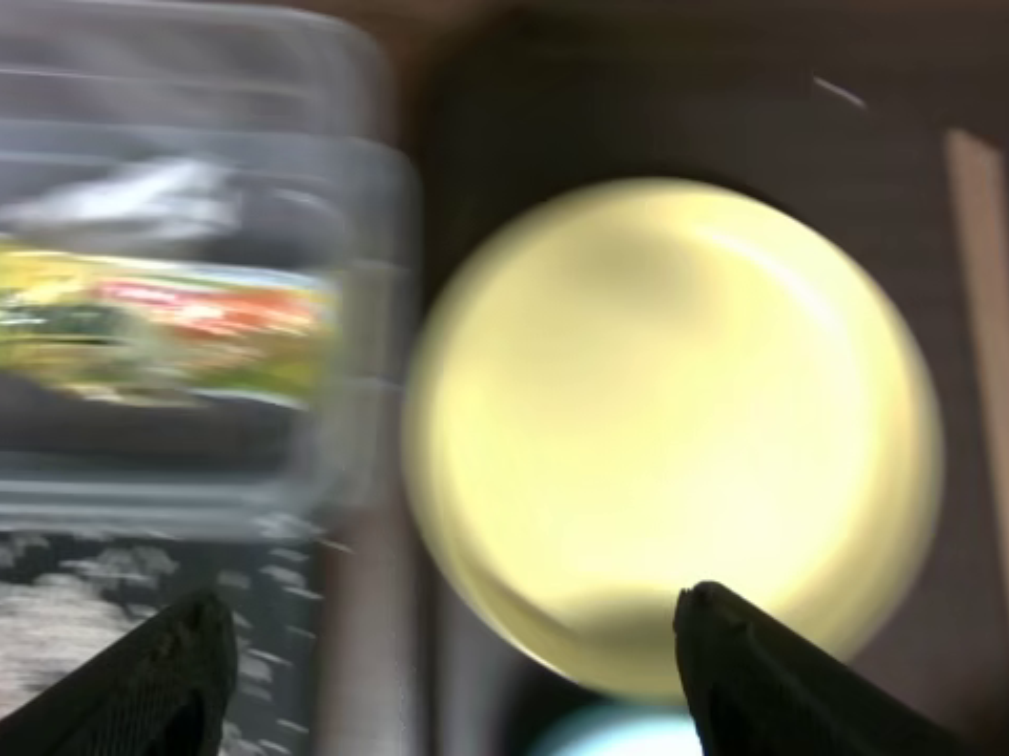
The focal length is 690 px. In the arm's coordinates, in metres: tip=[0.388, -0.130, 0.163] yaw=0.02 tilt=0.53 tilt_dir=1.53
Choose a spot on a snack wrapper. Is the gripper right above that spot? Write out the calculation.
Snack wrapper: at (122, 328)
Where the gripper would land: (428, 503)
Gap right in the image ~ -0.108 m
Gap up in the image ~ 0.060 m
Image right, in the arm's axes = (cos(yaw), sin(yaw)) = (cos(0.02), sin(0.02)) = (1.000, 0.020)
Image up, in the arm's axes = (-sin(yaw), cos(yaw)) = (-0.020, 1.000)
Move = gap right * image right + gap up * image up = -0.108 * (1.000, 0.020) + 0.060 * (-0.020, 1.000) = (-0.109, 0.058) m
Goal = tip + move = (0.388, -0.130) + (-0.109, 0.058) = (0.279, -0.072) m
Distance to move = sqrt((-0.109)**2 + 0.058**2) = 0.123 m
Lined up (within 0.02 m)? 0.123 >= 0.02, so no
